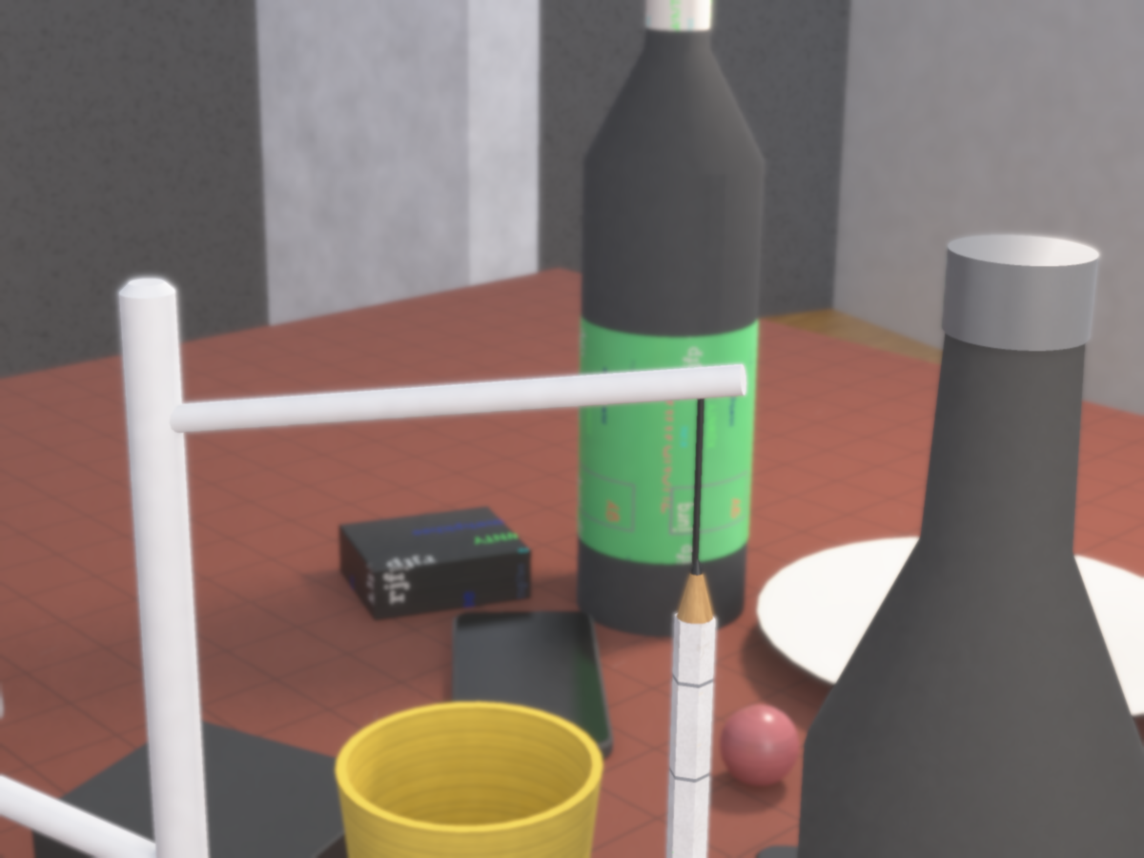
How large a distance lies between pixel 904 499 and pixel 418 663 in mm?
364

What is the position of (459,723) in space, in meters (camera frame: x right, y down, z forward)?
(-0.036, 0.094, 0.580)

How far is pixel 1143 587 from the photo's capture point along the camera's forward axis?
917mm

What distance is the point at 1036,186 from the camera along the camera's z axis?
13.187 feet

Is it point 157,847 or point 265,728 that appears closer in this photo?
point 157,847

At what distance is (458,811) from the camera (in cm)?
58.6

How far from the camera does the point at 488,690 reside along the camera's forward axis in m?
0.826

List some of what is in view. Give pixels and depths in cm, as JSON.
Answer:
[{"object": "phone", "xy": [534, 666], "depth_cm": 85.0}, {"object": "box", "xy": [434, 562], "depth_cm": 92.0}]

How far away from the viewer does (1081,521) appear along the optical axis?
1.065 metres

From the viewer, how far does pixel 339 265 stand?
214.3 centimetres

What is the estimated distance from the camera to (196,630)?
2.967 ft

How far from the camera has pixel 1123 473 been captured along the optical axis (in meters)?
1.149

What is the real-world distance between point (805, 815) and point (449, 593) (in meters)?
0.540

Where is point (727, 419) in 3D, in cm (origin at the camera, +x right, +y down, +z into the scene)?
(7.6, -0.4, 87.8)

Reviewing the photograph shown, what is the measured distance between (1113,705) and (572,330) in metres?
1.105

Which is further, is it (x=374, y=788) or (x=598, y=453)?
(x=598, y=453)

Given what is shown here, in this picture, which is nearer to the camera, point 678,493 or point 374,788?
point 374,788

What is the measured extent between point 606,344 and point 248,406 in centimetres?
51.0
